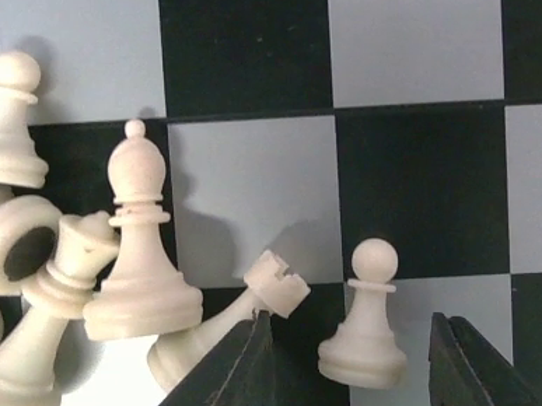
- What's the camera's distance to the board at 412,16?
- Around 0.096 m
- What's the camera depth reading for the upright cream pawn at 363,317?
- Around 0.098 m
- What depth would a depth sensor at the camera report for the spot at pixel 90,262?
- Around 0.100 m
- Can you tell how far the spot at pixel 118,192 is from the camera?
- Around 0.100 m
